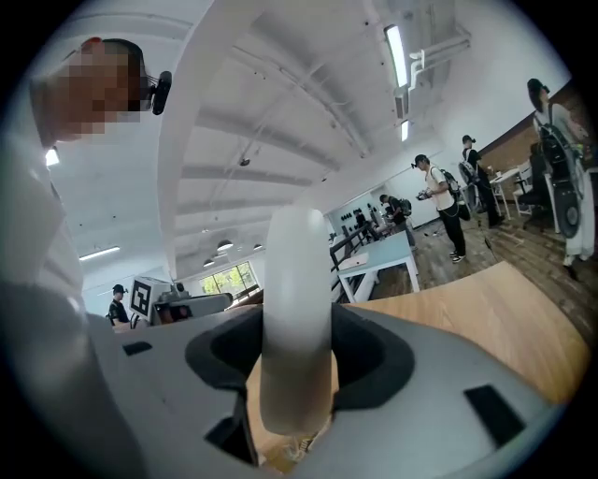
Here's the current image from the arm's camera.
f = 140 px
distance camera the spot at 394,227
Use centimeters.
308 cm
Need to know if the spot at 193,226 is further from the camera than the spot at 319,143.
yep
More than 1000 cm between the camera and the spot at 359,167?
nope
